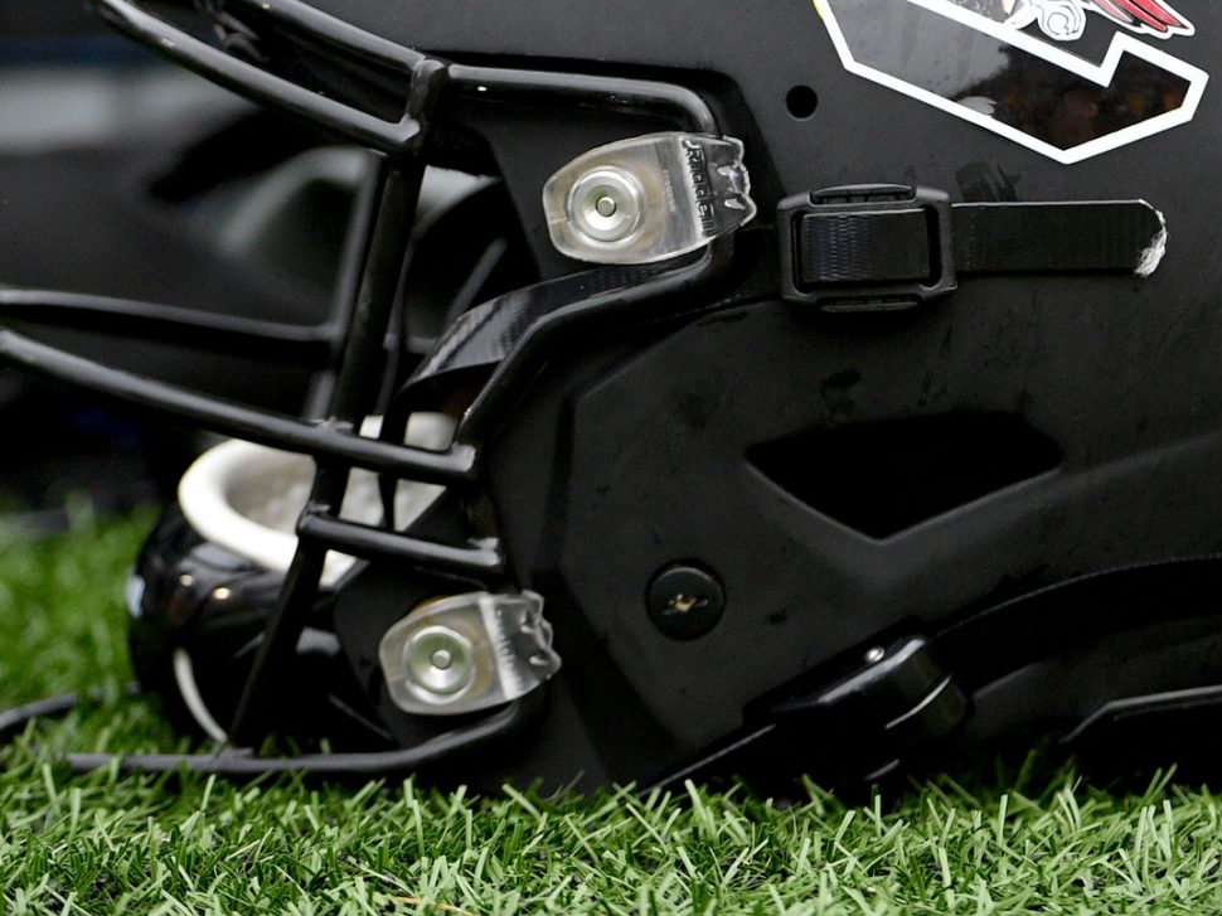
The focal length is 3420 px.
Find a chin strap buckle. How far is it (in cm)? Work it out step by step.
Pixel: (949, 242)
Endpoints: (780, 252), (1162, 232)
Size in the image = √((1162 − 780)² + (252 − 232)²) = 383 px
Actual size ≈ 7.3 cm
Distance = focal length × actual size ÷ size in the image = 3420 × 7.3 ÷ 383 = 65.2 cm
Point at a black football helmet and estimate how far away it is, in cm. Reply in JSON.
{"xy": [877, 184], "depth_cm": 65.0}
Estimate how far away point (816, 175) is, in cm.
65.0
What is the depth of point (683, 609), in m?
0.665
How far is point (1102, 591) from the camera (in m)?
0.673
